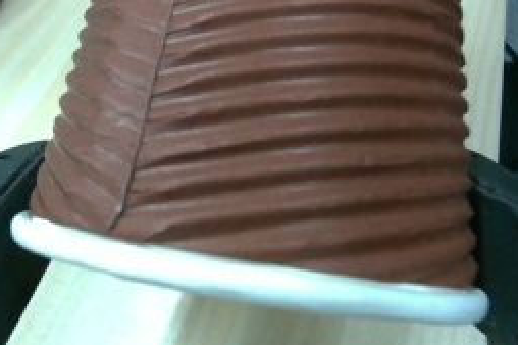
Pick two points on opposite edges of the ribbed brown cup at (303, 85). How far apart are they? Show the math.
Real size ~ 6.2 cm
Endpoints: (70, 85), (463, 85)
Size in pixels = 463 - 70 = 393 px
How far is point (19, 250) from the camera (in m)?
0.079
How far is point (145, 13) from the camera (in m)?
0.063
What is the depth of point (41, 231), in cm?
6.4
